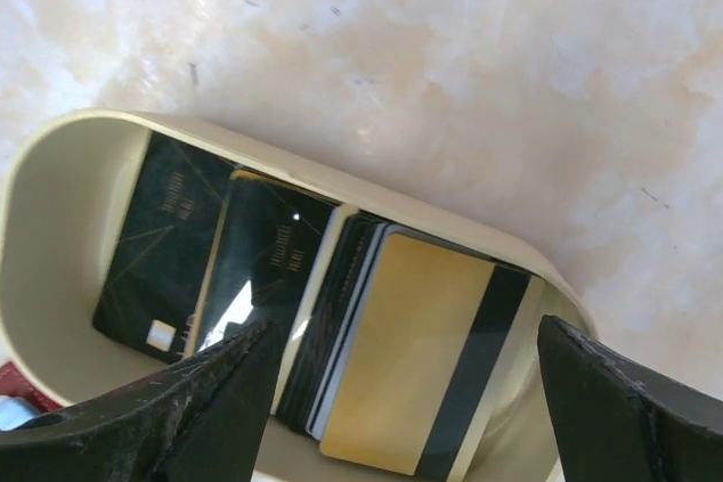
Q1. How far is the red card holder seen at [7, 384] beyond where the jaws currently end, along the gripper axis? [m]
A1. 0.014 meters

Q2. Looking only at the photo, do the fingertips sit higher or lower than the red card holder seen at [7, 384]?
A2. higher

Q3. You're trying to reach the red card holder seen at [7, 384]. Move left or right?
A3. left

